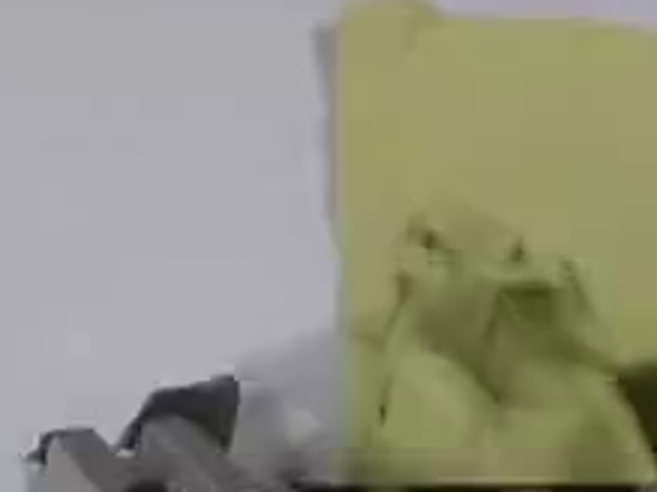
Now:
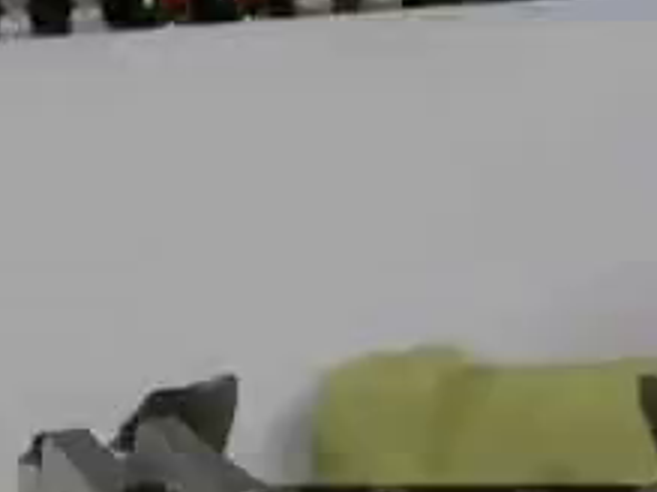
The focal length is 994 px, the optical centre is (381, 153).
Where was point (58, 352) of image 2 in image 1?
[123, 133]
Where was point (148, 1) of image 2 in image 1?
out of view
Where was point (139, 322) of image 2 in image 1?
[190, 124]
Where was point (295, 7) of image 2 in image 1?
hidden
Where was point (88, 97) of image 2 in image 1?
out of view
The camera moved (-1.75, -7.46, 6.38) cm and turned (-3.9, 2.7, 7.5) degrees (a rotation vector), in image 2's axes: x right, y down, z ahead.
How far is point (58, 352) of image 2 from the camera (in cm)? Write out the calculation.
Match in image 1: (123, 133)
Lens distortion: small
Without the rotation = (123, 133) rotated by (3.9, -2.7, -7.5) degrees = (67, 102)
Disparity in y = 102 - 352 = -250 px
Pixels from centre = 102 - 153 = -51 px
Depth = (focal length × move down - pixels from centre × move ahead) / disparity = (994 × (-7.46) - (-51) × 6.38) / (-250) = (-7415.24 - (-325.38)) / (-250) = -7089.86 / (-250) = 28.4 cm
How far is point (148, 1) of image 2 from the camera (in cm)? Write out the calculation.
Match in image 1: out of view, so can't triangulate
Estimated depth ≈ 98.6 cm
